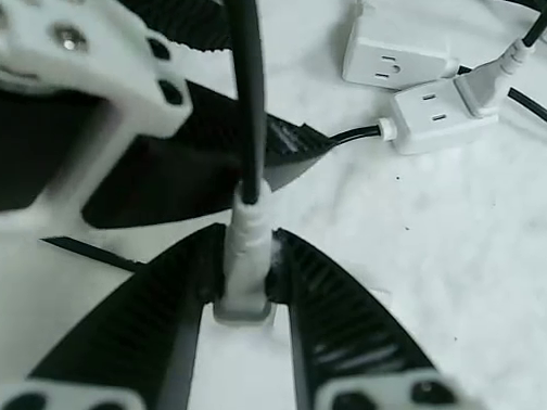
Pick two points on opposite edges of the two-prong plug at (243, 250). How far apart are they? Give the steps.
Physical span ≈ 1.3 cm
Opposite edges: (225, 248), (274, 255)
Span in the image = √((274 - 225)² + (255 - 248)²) = 49 px
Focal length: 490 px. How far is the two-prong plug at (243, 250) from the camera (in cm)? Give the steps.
Distance from the camera = focal length × physical span / span in the image = 490 × 1.3 / 49 = 13.0 cm
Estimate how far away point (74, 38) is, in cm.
7.8
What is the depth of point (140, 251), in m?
0.224
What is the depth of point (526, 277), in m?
0.228
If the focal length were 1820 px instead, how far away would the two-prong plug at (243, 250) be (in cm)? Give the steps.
Distance from the camera = focal length × physical span / span in the image = 1820 × 1.3 / 49 = 48.3 cm
